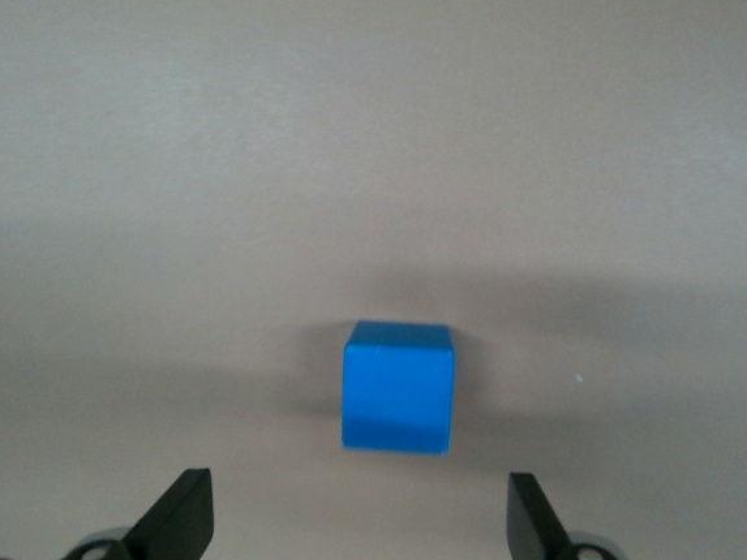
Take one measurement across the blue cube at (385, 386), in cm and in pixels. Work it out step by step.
Actual size ≈ 4.9 cm
Opposite edges: (342, 384), (454, 391)
Apparent size = sqrt((454 - 342)^2 + (391 - 384)^2) = 112 px
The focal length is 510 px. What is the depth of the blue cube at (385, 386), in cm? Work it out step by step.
Distance from the camera = focal length * actual size / apparent size = 510 * 4.9 / 112 = 22.3 cm
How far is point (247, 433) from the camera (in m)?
0.279
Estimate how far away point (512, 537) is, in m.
0.140
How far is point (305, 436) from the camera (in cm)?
27.8
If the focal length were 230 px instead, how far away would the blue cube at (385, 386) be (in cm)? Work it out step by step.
Distance from the camera = focal length * actual size / apparent size = 230 * 4.9 / 112 = 10.1 cm
